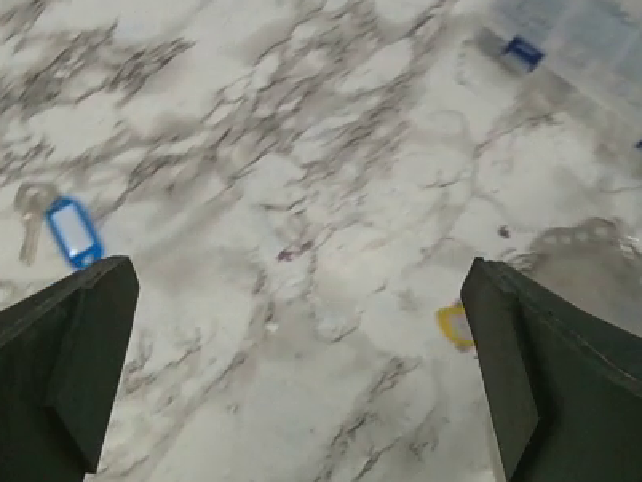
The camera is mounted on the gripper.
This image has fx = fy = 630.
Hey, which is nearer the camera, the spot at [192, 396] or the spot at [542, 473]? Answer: the spot at [542, 473]
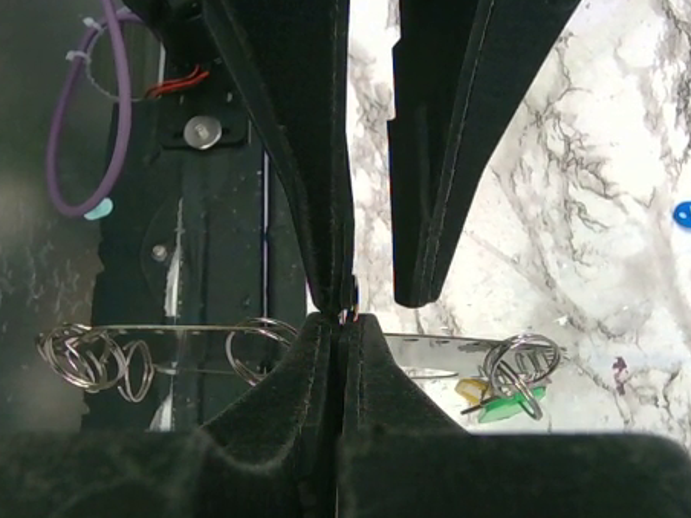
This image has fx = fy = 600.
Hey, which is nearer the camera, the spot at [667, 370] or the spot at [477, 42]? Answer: the spot at [477, 42]
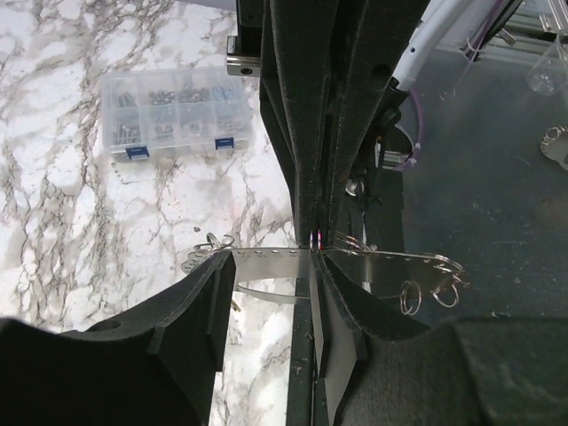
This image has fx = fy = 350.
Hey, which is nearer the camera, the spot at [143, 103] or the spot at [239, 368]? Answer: the spot at [239, 368]
